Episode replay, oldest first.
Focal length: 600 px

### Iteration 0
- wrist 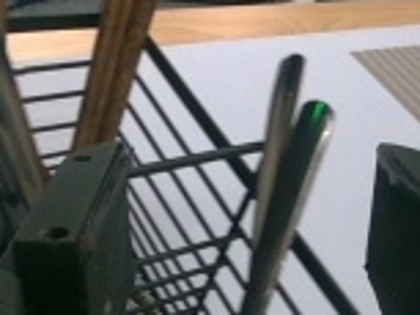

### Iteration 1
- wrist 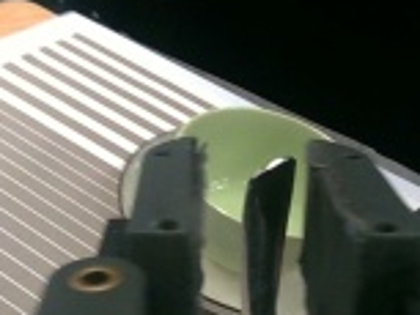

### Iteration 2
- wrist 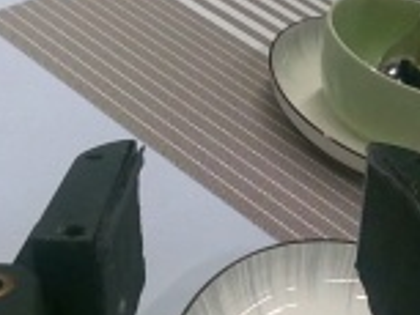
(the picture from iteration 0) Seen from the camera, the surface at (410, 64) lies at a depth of 55 centimeters.
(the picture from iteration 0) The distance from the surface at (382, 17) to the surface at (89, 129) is 50 centimeters.
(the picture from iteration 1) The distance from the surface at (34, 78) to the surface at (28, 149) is 10 centimeters.
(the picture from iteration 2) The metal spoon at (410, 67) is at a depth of 43 centimeters.
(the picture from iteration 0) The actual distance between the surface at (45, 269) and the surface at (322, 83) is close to 43 centimeters.
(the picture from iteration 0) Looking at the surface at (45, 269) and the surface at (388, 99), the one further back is the surface at (388, 99).
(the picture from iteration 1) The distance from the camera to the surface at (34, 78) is 51 centimeters.
